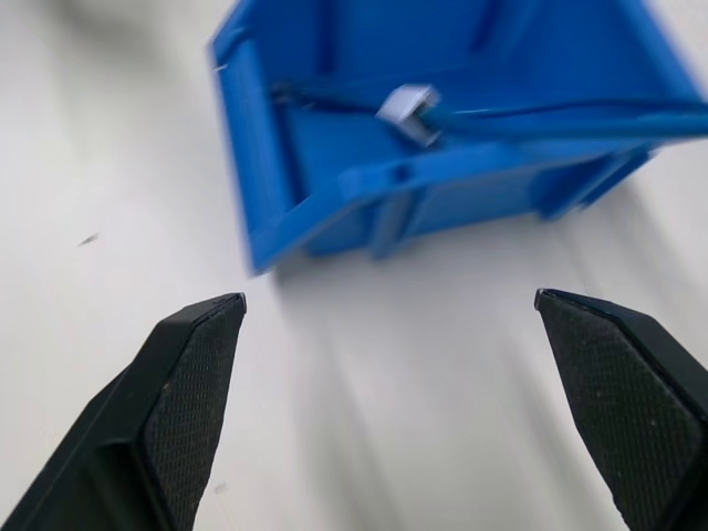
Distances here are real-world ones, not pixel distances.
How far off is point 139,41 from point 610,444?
29.2 centimetres

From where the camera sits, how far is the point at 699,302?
8.23 inches

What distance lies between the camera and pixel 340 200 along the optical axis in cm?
13.9

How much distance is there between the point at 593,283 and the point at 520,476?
0.320 ft

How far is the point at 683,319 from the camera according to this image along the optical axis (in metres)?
0.206

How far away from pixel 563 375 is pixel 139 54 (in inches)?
10.63

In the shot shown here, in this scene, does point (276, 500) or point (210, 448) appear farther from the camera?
point (276, 500)

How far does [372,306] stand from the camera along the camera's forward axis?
0.195 m

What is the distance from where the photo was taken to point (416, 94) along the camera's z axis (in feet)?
0.695

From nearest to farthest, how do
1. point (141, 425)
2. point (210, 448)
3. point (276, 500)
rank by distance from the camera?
point (141, 425) < point (210, 448) < point (276, 500)

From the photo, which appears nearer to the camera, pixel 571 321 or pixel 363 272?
pixel 571 321

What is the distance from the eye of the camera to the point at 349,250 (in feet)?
0.664

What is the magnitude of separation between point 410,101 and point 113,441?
7.76 inches

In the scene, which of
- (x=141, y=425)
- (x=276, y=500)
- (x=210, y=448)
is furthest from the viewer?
(x=276, y=500)

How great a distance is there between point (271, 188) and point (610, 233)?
6.62 inches

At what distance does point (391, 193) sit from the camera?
13.8cm

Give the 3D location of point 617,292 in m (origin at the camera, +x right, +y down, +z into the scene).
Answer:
(0.129, 0.013, 0.207)

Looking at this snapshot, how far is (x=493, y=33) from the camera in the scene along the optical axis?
23.2 centimetres

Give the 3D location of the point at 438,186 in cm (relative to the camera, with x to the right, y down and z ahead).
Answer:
(2.9, -2.6, 14.2)

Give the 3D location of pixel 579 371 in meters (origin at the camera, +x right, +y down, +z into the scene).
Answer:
(0.046, 0.021, 0.086)

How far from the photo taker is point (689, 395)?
60 millimetres

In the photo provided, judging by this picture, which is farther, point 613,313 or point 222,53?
point 222,53

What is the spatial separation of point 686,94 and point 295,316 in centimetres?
17.9
